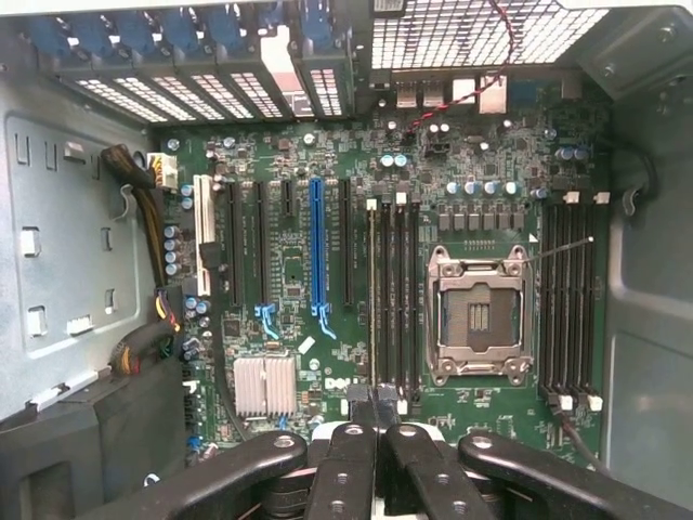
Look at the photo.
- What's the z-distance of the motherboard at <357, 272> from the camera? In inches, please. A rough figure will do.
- About 12 inches
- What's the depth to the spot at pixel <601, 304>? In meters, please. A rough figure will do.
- About 0.31 meters
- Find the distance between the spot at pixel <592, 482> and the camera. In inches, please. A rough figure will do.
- About 3 inches
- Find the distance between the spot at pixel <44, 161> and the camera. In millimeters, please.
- About 211 millimeters
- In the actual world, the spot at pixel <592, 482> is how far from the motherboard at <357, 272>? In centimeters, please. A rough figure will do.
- About 24 centimeters
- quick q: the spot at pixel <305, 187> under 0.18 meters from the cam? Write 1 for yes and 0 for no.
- 0
